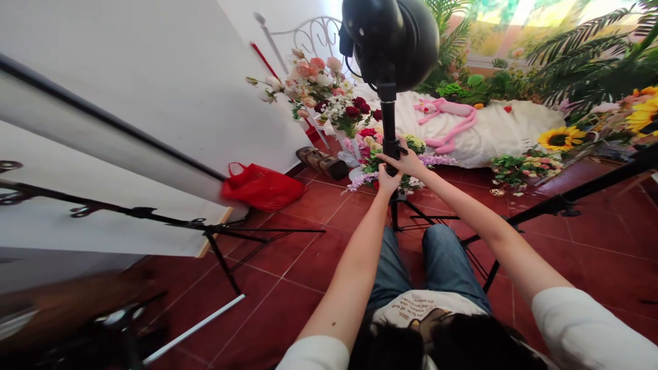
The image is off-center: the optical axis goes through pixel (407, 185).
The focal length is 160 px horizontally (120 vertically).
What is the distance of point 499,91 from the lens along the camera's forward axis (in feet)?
6.04

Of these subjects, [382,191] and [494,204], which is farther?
[494,204]

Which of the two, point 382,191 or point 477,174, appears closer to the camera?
point 382,191

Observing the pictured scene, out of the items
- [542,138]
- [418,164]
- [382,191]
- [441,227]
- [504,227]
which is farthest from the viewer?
[542,138]

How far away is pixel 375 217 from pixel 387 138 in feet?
0.73

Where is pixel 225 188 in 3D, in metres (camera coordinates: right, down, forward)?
(-1.236, 0.029, 1.118)

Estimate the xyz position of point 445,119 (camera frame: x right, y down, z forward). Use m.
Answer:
(0.375, -0.856, 1.610)

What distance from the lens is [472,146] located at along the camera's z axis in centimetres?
142.8

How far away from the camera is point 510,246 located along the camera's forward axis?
0.25 metres

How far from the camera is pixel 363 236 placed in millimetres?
302

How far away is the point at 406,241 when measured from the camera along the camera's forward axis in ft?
4.15

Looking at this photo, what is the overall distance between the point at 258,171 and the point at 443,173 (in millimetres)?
1506

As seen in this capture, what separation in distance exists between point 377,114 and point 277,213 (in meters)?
1.36

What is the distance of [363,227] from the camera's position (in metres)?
0.32

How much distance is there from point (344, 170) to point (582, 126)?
198.8 cm

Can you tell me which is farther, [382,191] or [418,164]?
[382,191]

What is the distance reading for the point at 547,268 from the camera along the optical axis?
21.2 cm

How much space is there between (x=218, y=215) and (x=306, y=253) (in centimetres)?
58.7

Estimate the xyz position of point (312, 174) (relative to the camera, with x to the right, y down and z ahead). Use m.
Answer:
(-1.035, -0.153, 1.793)

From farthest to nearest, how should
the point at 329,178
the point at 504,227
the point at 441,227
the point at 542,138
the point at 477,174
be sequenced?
1. the point at 477,174
2. the point at 329,178
3. the point at 542,138
4. the point at 441,227
5. the point at 504,227

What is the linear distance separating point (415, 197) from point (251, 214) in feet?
4.59

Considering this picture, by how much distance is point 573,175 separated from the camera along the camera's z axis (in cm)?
209.8

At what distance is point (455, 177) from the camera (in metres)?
1.68
